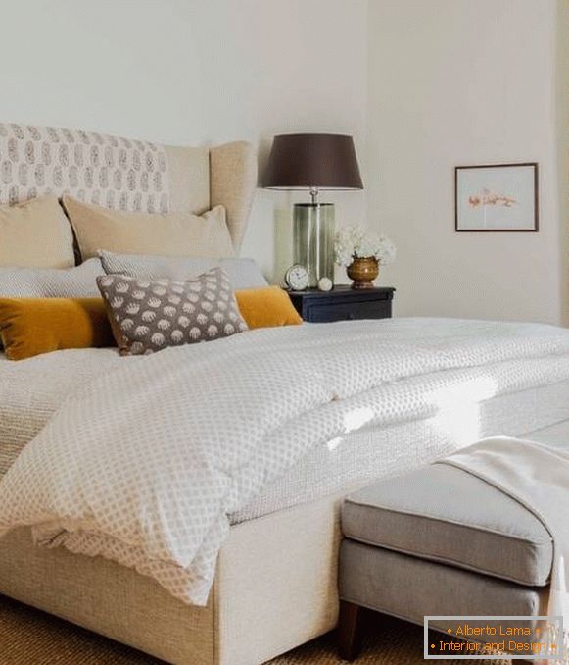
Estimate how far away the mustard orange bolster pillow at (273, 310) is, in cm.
367.2
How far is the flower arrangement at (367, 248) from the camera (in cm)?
504.3
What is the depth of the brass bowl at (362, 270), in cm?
510.5
